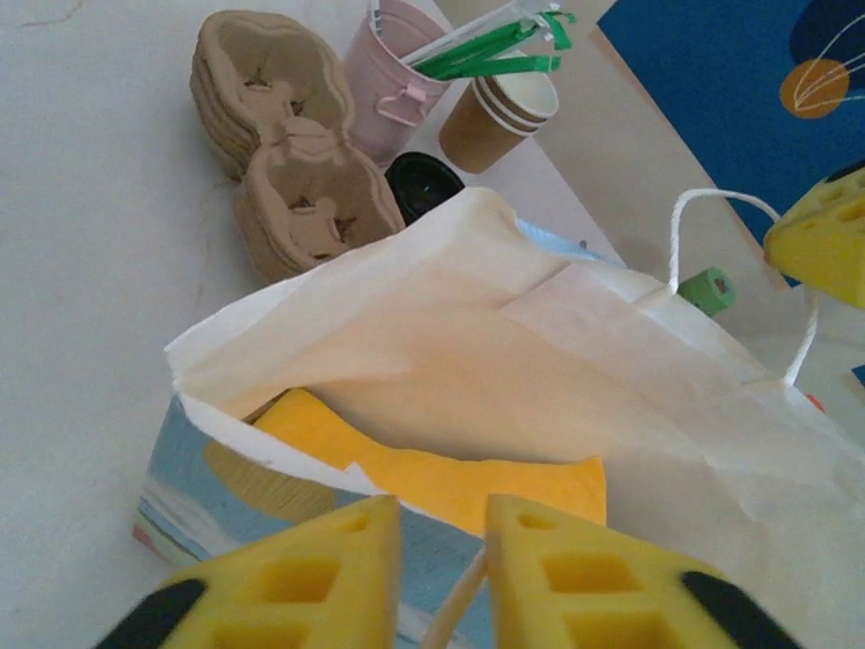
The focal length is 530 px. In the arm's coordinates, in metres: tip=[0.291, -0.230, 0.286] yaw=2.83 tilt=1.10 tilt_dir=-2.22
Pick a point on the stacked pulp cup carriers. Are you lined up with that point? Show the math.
Stacked pulp cup carriers: at (291, 176)
Where the gripper would land, going straight down: (179, 608)
Gap right in the image ≈ 0.002 m
Gap up in the image ≈ 0.268 m
Image right, in the arm's axes = (cos(yaw), sin(yaw)) = (cos(2.83), sin(2.83)) = (-0.952, 0.307)
Image up, in the arm's axes = (-sin(yaw), cos(yaw)) = (-0.307, -0.952)
Move = gap right × image right + gap up × image up = 0.002 × (-0.952, 0.307) + 0.268 × (-0.307, -0.952) = (-0.084, -0.255) m
New position = tip + move = (0.291, -0.230) + (-0.084, -0.255) = (0.207, -0.485) m
Distance to move = √((-0.084)² + (-0.255)²) = 0.268 m
Lined up (within 0.02 m)? 0.268 ≥ 0.02, so no
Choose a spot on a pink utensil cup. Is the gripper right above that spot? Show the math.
Pink utensil cup: at (392, 81)
Where the gripper would land, going straight down: (179, 608)
Gap right in the image ≈ 0.061 m
Gap up in the image ≈ 0.379 m
Image right, in the arm's axes = (cos(yaw), sin(yaw)) = (cos(2.83), sin(2.83)) = (-0.952, 0.307)
Image up, in the arm's axes = (-sin(yaw), cos(yaw)) = (-0.307, -0.952)
Move = gap right × image right + gap up × image up = 0.061 × (-0.952, 0.307) + 0.379 × (-0.307, -0.952) = (-0.174, -0.342) m
New position = tip + move = (0.291, -0.230) + (-0.174, -0.342) = (0.117, -0.572) m
Distance to move = √((-0.174)² + (-0.342)²) = 0.384 m
Lined up (within 0.02 m)? 0.384 ≥ 0.02, so no
